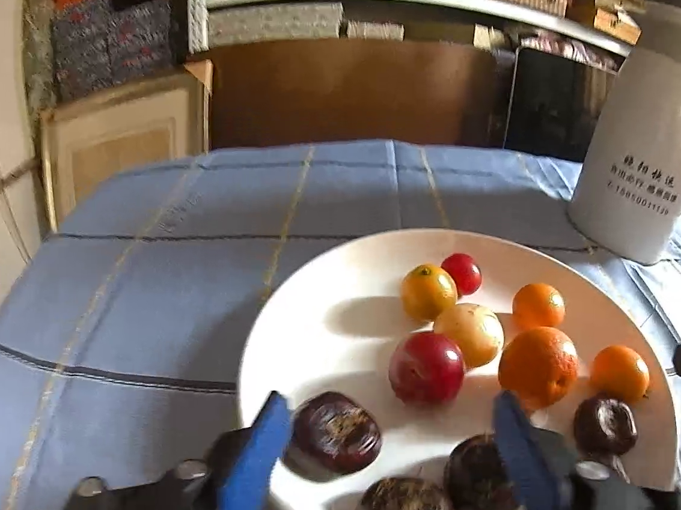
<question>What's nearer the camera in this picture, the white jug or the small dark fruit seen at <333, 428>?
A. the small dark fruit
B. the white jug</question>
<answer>A</answer>
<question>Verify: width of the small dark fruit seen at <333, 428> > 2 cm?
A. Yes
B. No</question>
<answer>A</answer>
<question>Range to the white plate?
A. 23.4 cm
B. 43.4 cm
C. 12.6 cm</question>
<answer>A</answer>
